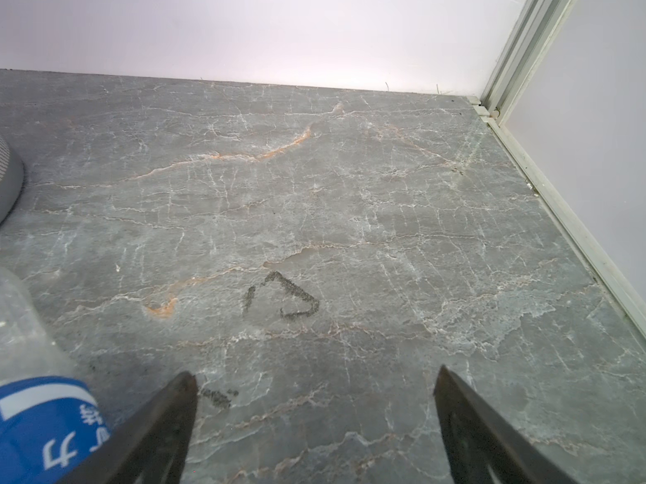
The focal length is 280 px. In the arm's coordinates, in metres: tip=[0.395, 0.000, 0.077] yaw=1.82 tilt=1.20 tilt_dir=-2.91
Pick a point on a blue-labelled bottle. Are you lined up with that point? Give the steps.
Blue-labelled bottle: at (0, 376)
Going straight down, the gripper lands at: (309, 424)
Gap right in the picture ≈ -0.114 m
Gap up in the picture ≈ 0.006 m
Picture right, in the arm's axes = (cos(yaw), sin(yaw)) = (cos(1.82), sin(1.82)) = (-0.247, 0.969)
Picture up, in the arm's axes = (-sin(yaw), cos(yaw)) = (-0.969, -0.247)
Move = gap right × picture right + gap up × picture up = -0.114 × (-0.247, 0.969) + 0.006 × (-0.969, -0.247) = (0.022, -0.112) m
New position = tip + move = (0.395, 0.000) + (0.022, -0.112) = (0.417, -0.112) m
Distance to move = √(0.022² + (-0.112)²) = 0.114 m
Lined up (within 0.02 m)? 0.114 ≥ 0.02, so no
